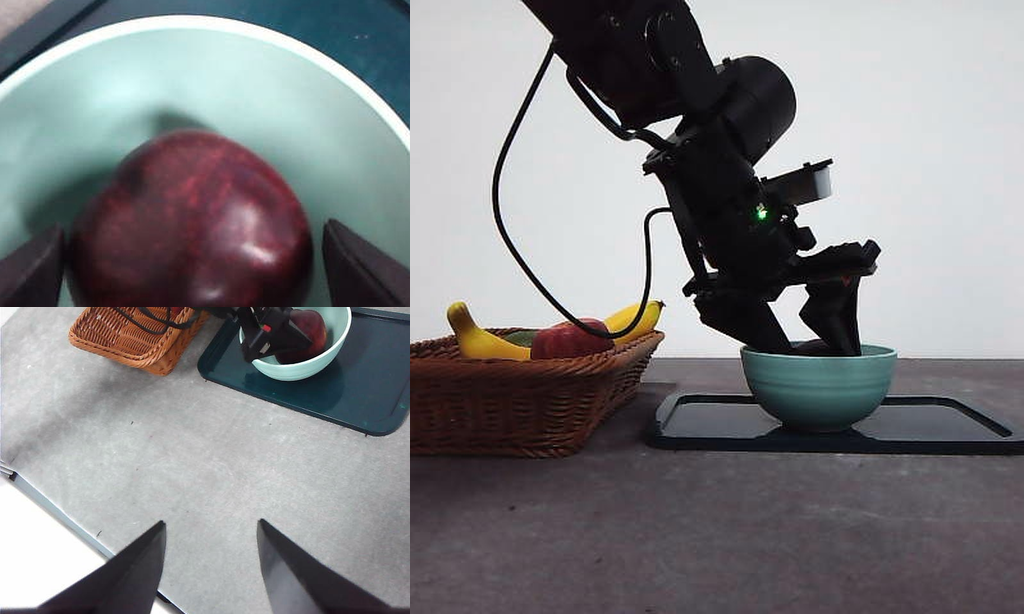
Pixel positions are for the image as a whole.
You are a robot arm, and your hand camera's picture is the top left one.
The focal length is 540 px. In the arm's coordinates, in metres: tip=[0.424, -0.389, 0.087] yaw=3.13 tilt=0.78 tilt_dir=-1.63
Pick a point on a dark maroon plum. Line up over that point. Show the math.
Dark maroon plum: pixel (193, 255)
Spot straight below the gripper: (200, 237)
Gap right in the image ≈ -0.003 m
Gap up in the image ≈ -0.007 m
Image right, in the arm's axes = (cos(yaw), sin(yaw)) = (cos(3.13), sin(3.13)) = (-1.000, 0.012)
Image up, in the arm's axes = (-sin(yaw), cos(yaw)) = (-0.012, -1.000)
Move = gap right × image right + gap up × image up = -0.003 × (-1.000, 0.012) + (-0.007) × (-0.012, -1.000) = (0.003, 0.007) m
Goal = tip + move = (0.424, -0.389) + (0.003, 0.007) = (0.427, -0.382) m
Length of the move = √(0.003² + 0.007²) = 0.008 m
Already lined up (within 0.02 m)? 0.008 < 0.02, so yes
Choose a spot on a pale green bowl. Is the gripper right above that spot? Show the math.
Pale green bowl: pixel (162, 77)
Spot straight below the gripper: (200, 237)
Gap right in the image ≈ -0.011 m
Gap up in the image ≈ 0.046 m
Image right, in the arm's axes = (cos(yaw), sin(yaw)) = (cos(3.13), sin(3.13)) = (-1.000, 0.012)
Image up, in the arm's axes = (-sin(yaw), cos(yaw)) = (-0.012, -1.000)
Move = gap right × image right + gap up × image up = -0.011 × (-1.000, 0.012) + 0.046 × (-0.012, -1.000) = (0.010, -0.046) m
Goal = tip + move = (0.424, -0.389) + (0.010, -0.046) = (0.434, -0.435) m
Length of the move = √(0.010² + (-0.046)²) = 0.047 m
Lined up (within 0.02 m)? 0.047 ≥ 0.02, so no
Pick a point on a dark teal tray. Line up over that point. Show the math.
Dark teal tray: pixel (340, 3)
Spot straight below the gripper: (200, 237)
Gap right in the image ≈ 0.056 m
Gap up in the image ≈ 0.098 m
Image right, in the arm's axes = (cos(yaw), sin(yaw)) = (cos(3.13), sin(3.13)) = (-1.000, 0.012)
Image up, in the arm's axes = (-sin(yaw), cos(yaw)) = (-0.012, -1.000)
Move = gap right × image right + gap up × image up = 0.056 × (-1.000, 0.012) + 0.098 × (-0.012, -1.000) = (-0.057, -0.097) m
Goal = tip + move = (0.424, -0.389) + (-0.057, -0.097) = (0.367, -0.486) m
Length of the move = √((-0.057)² + (-0.097)²) = 0.113 m
Already lined up (within 0.02 m)? 0.113 ≥ 0.02, so no
